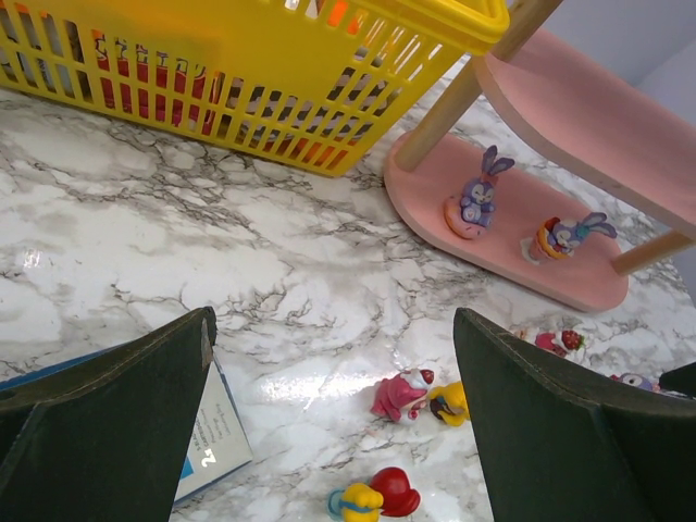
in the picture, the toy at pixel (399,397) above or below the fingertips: Below.
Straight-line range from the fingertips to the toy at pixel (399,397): 241 mm.
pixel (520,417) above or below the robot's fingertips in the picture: Below.
